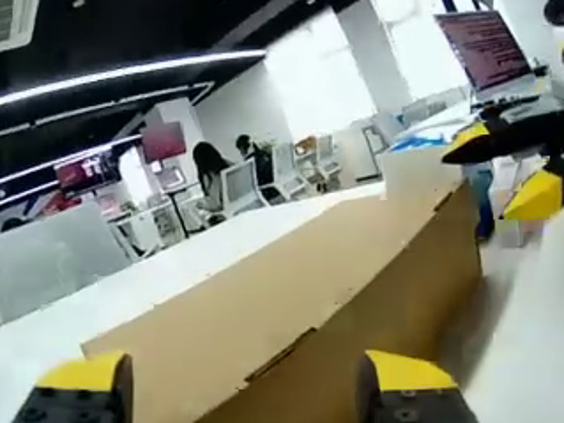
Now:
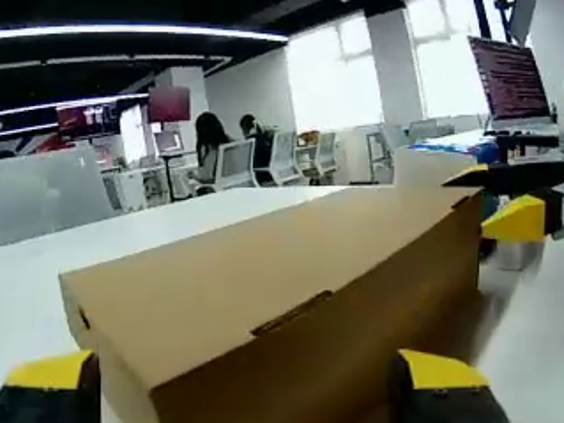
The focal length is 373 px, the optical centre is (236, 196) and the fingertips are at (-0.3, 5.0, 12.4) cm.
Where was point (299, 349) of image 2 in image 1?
[301, 379]
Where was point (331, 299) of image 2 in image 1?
[318, 334]
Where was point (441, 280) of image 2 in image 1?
[441, 276]
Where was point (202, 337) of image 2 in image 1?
[216, 379]
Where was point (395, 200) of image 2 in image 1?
[387, 206]
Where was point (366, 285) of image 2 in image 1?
[358, 307]
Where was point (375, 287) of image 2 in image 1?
[370, 305]
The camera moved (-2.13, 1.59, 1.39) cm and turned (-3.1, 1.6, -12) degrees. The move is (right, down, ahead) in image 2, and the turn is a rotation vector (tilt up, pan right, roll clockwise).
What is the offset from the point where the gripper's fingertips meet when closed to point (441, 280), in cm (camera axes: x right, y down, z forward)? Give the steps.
Same point in image 1: (441, 276)
Lens distortion: too large to triangulate
Depth ≈ 21.5 cm
Right of the camera ≈ 13.4 cm
Down from the camera ≈ 5.5 cm
From the fingertips = (right, down, depth) − fingertips = (13.4, 5.5, 21.5) − (-0.3, 5.0, 12.4) = (13.7, 0.5, 9.1) cm
Is that point where the fingertips would close? no
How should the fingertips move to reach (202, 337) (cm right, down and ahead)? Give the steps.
Same point in image 1: (216, 379)
Lens distortion: too large to triangulate
Depth ≈ 12.4 cm
Right of the camera ≈ -1.2 cm
Down from the camera ≈ 4.9 cm
From the fingertips = (right, down, depth) − fingertips = (-1.2, 4.9, 12.4) − (-0.3, 5.0, 12.4) = (-0.9, -0.1, 0.0) cm
Is that point where the fingertips would close? yes
